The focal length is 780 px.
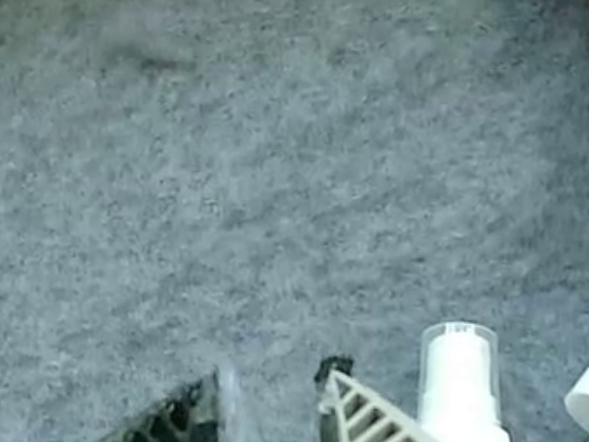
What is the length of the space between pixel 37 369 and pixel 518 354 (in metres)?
0.134

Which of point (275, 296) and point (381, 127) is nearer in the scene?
point (275, 296)

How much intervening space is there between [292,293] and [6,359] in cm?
8.9

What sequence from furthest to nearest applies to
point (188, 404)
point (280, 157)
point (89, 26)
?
point (89, 26)
point (280, 157)
point (188, 404)

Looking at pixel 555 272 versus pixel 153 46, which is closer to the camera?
pixel 555 272

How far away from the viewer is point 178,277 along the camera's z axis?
0.228 metres

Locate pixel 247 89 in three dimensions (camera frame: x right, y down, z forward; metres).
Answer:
(-0.015, -0.043, 0.260)

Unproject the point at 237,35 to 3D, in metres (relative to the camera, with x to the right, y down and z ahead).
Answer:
(-0.020, -0.063, 0.274)

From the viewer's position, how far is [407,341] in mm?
202

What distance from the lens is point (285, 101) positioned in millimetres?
253

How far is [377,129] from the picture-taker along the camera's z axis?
0.239 m

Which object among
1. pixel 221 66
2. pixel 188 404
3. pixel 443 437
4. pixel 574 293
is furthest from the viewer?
pixel 221 66

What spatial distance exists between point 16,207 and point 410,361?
0.142 metres

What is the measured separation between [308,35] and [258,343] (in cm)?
11.0

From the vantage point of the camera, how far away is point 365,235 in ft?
0.726

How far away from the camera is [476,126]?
0.760ft

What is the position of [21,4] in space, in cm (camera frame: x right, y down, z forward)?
(-10.8, -8.6, 31.3)

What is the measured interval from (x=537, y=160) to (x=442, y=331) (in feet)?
0.200

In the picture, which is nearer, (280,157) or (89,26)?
(280,157)

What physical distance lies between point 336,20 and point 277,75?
0.091ft

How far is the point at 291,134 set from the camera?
0.246 metres

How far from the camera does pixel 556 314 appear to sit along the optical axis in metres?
0.197

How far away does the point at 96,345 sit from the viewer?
223 millimetres
